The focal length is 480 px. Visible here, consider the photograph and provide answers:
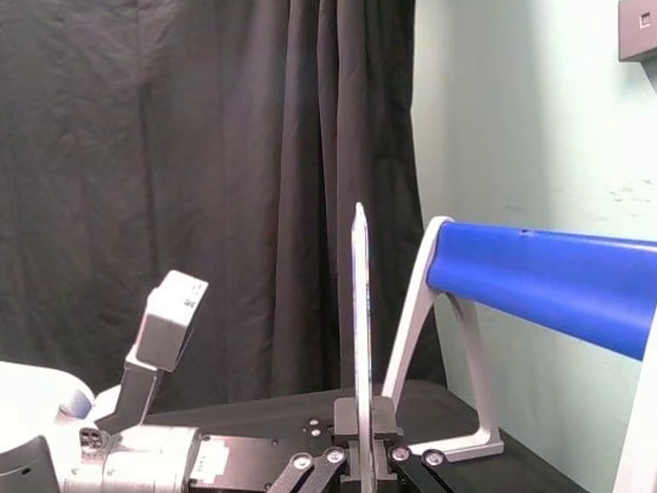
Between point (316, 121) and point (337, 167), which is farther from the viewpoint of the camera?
point (316, 121)

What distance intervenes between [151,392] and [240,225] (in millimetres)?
889

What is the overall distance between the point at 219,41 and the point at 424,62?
541 mm

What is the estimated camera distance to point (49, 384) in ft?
1.148

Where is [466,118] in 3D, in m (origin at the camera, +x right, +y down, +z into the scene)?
(0.324, -0.300, 1.113)

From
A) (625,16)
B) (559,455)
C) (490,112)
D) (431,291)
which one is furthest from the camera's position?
(490,112)

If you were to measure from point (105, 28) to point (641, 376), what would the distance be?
130.4 centimetres

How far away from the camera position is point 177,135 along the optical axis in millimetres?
1166

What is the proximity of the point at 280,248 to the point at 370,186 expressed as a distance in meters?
0.248

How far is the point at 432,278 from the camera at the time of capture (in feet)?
1.619

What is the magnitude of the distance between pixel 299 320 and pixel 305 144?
0.379m

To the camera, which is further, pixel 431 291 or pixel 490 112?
pixel 490 112

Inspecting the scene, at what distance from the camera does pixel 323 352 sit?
3.481 ft

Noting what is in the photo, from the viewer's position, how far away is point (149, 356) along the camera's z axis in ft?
0.863

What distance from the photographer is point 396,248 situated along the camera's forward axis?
3.358ft

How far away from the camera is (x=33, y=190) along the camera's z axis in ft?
3.962

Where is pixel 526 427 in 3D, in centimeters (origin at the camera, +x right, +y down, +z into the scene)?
(40.9, 37.5, 98.6)

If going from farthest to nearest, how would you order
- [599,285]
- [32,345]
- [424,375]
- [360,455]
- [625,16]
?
[32,345], [424,375], [625,16], [599,285], [360,455]

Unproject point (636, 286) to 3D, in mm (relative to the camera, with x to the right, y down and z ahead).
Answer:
(181, 24, 277)

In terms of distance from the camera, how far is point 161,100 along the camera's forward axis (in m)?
1.163

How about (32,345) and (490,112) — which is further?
(32,345)

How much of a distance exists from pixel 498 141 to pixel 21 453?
3.163ft

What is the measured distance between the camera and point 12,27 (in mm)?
1182
